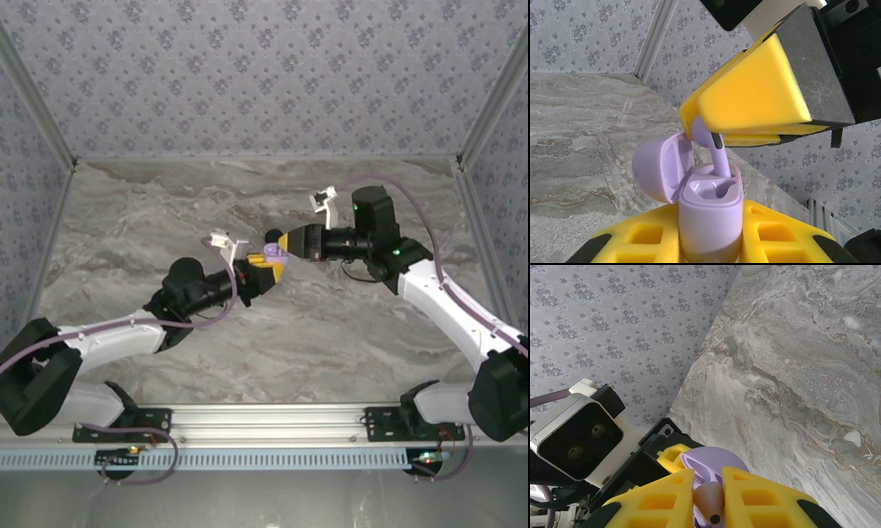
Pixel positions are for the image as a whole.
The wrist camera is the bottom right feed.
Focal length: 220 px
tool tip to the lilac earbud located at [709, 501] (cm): 1.1
